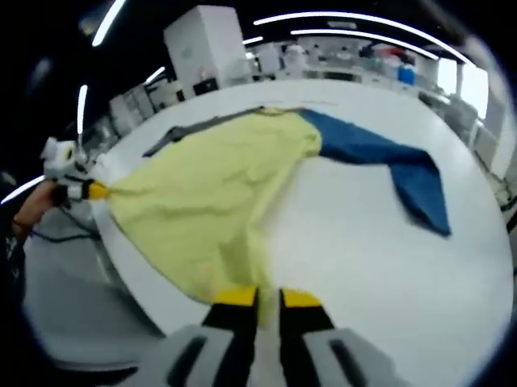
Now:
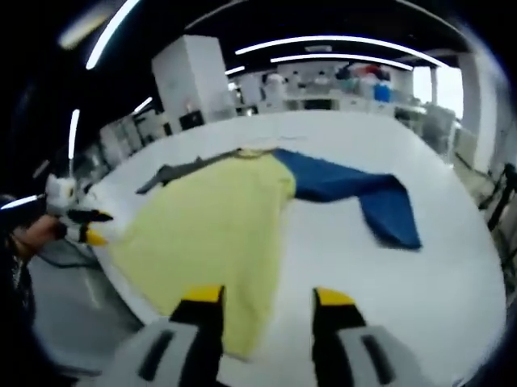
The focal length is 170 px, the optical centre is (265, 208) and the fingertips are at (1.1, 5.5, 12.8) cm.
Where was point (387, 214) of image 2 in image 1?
[418, 191]
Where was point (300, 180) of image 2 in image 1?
[327, 139]
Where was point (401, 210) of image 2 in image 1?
[433, 190]
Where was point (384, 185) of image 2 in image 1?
[416, 159]
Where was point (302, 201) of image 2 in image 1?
[327, 159]
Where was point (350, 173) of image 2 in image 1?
[380, 141]
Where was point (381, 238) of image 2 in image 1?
[410, 214]
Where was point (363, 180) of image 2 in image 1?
[394, 149]
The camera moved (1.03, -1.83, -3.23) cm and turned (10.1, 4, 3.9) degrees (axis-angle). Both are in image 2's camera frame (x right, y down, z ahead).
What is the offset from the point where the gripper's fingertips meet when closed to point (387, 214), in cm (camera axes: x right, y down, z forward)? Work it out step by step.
Same point in image 1: (418, 191)
Lens distortion: too large to triangulate
Depth ≈ 19.6 cm
Right of the camera ≈ 17.3 cm
Down from the camera ≈ 0.8 cm
Offset = (right, down, depth) - fingertips = (17.3, 0.8, 19.6) - (1.1, 5.5, 12.8) = (16.2, -4.7, 6.8) cm
Between the fingers? no
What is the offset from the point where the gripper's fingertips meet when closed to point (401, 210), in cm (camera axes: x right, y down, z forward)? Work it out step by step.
Same point in image 1: (433, 190)
Lens distortion: too large to triangulate
Depth ≈ 19.5 cm
Right of the camera ≈ 20.6 cm
Down from the camera ≈ 0.3 cm
Offset = (right, down, depth) - fingertips = (20.6, 0.3, 19.5) - (1.1, 5.5, 12.8) = (19.5, -5.2, 6.7) cm
Between the fingers? no
